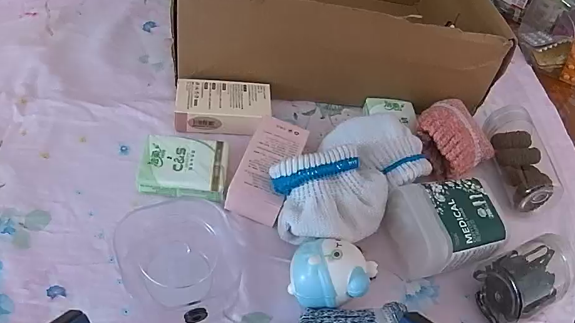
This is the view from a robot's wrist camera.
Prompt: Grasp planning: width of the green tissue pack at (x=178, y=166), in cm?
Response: That'd be about 6.4 centimetres.

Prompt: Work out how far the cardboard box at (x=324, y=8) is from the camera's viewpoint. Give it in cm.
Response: Close to 32.3 centimetres.

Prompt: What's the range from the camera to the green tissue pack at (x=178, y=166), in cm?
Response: Looks like 33.6 centimetres.

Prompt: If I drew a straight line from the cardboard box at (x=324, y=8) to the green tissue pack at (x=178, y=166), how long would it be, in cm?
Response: I get 16.1 centimetres.

